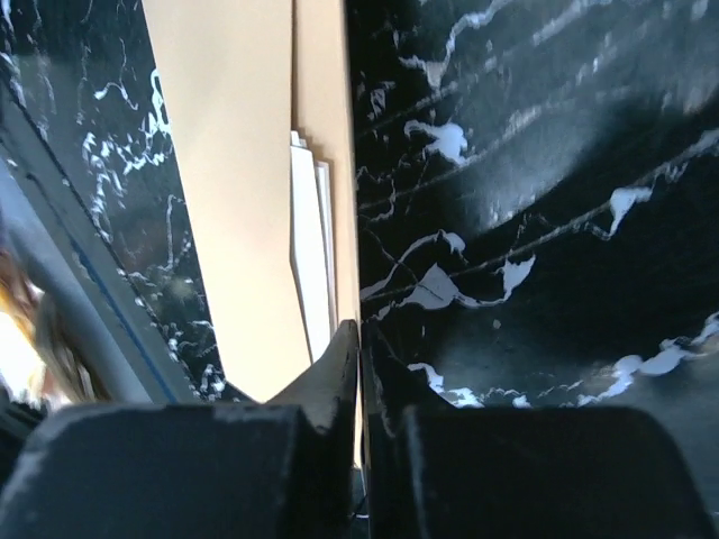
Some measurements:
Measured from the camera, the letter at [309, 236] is 17.0 centimeters away.
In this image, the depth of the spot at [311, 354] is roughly 20.5 centimeters.
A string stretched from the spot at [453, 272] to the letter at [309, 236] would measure 6.0 centimeters.
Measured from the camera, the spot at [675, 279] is 9.9 centimeters away.
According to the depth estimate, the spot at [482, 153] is 11.7 centimeters from the camera.
